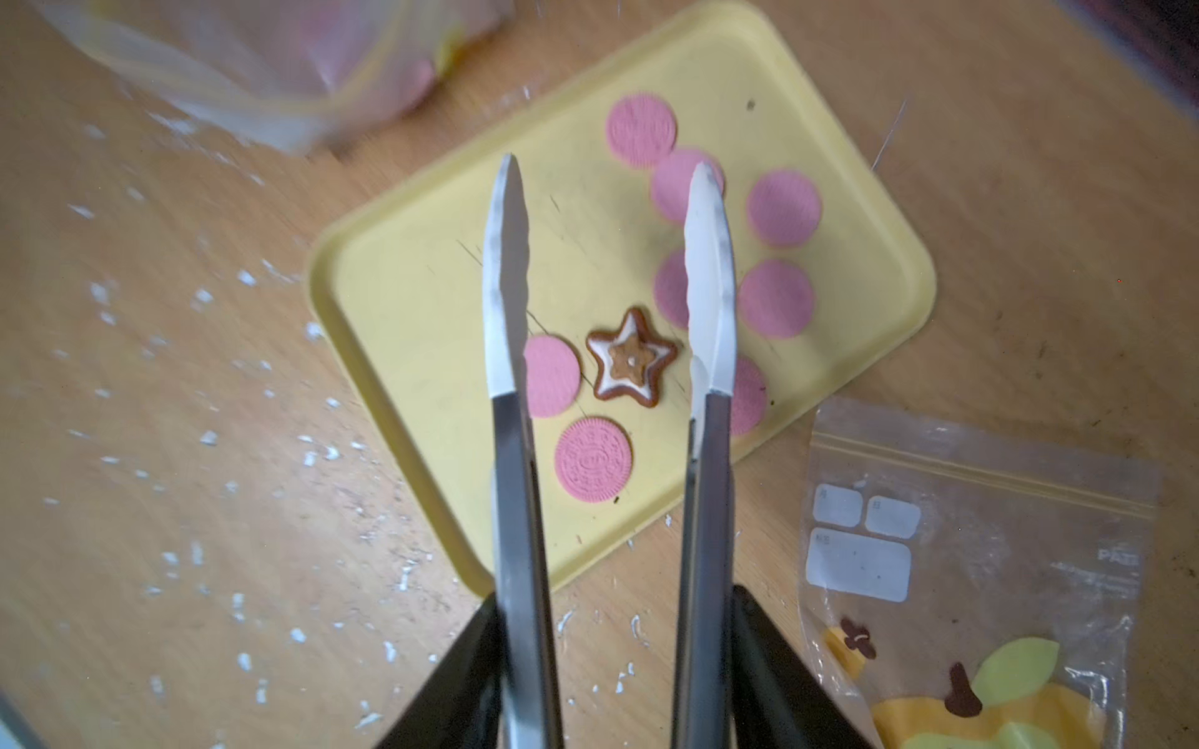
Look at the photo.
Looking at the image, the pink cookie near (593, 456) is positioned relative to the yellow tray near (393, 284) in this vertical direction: down.
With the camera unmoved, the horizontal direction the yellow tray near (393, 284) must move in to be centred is right.
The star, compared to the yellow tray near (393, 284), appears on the right side in the image.
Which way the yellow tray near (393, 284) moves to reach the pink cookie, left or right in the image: right.
